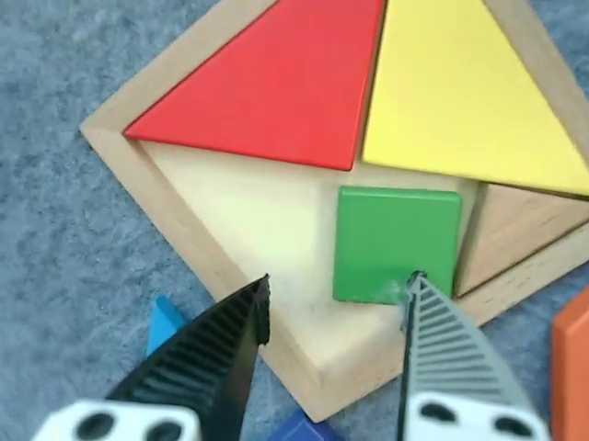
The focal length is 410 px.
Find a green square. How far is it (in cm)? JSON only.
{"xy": [398, 241], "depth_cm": 11.9}
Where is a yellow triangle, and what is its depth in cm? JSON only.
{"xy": [460, 92], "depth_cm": 10.9}
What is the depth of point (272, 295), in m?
0.13
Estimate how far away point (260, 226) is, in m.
0.13
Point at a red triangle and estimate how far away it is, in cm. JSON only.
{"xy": [277, 83], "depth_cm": 11.4}
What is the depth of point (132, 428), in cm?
7.0
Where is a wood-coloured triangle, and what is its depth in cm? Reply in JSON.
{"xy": [515, 231], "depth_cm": 11.6}
